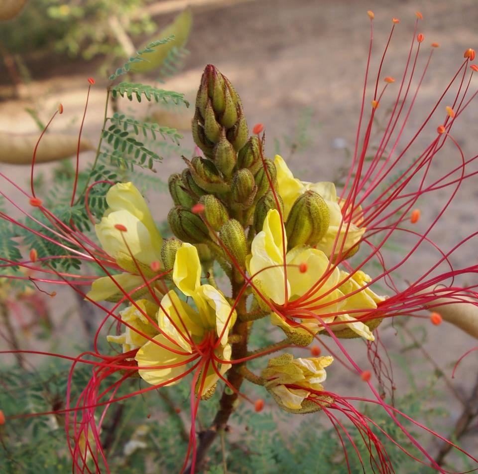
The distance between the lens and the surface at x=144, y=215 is 10.1 inches.
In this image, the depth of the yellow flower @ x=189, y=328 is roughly 9.4 inches.
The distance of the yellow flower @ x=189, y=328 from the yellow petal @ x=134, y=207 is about 1.7 inches.
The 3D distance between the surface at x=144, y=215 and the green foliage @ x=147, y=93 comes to 1.5 inches.
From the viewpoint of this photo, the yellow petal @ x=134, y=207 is 10.1 inches away.
